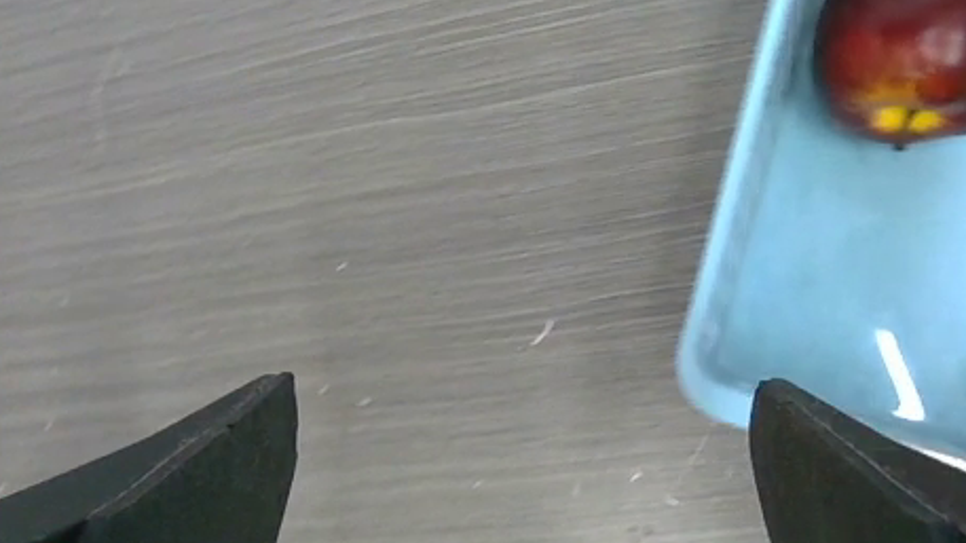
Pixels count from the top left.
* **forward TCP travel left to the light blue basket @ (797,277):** 14 centimeters
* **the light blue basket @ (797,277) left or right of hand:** Right
